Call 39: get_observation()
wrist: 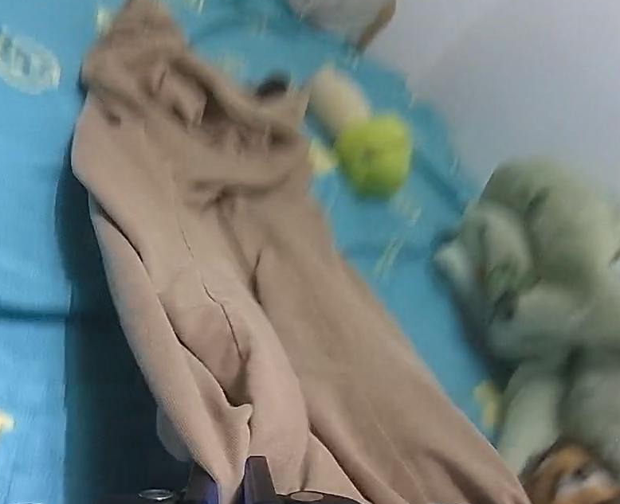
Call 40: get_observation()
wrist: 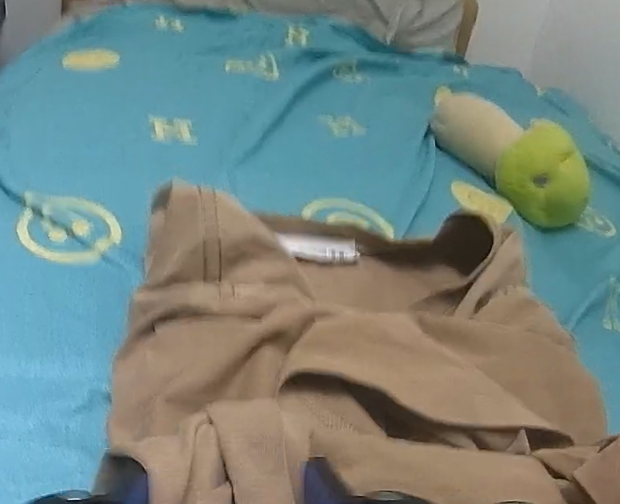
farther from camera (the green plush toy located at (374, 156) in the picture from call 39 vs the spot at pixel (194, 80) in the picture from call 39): the green plush toy located at (374, 156) in the picture from call 39
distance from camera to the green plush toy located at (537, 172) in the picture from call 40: 57.0 centimeters
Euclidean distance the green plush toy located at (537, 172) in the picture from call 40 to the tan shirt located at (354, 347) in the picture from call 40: 41.2 centimeters
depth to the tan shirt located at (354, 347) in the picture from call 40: 23.9 centimeters
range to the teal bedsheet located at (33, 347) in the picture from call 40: 27.0 centimeters
